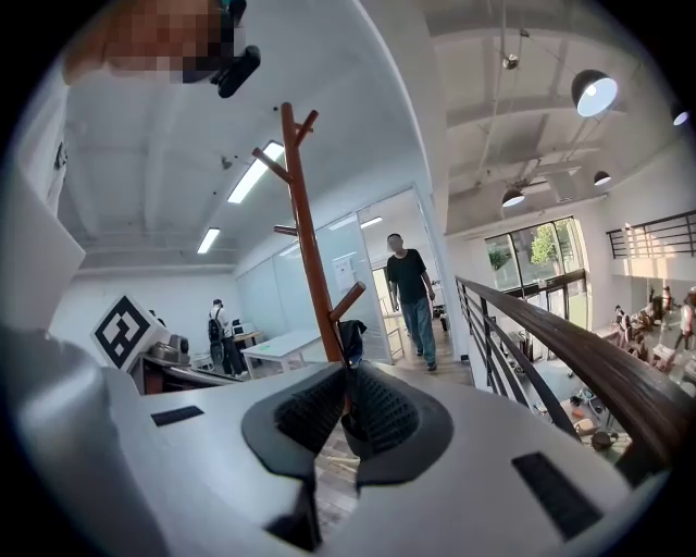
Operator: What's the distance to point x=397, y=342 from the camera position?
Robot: The depth is 2.82 m.
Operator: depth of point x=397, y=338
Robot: 2.86 m.
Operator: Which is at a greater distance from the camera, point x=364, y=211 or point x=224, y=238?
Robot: I think point x=224, y=238.
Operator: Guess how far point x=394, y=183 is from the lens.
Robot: Roughly 2.15 m from the viewpoint.
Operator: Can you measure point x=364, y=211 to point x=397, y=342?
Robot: The distance is about 2.34 m.
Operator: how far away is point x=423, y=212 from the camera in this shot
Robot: About 1.99 m from the camera.
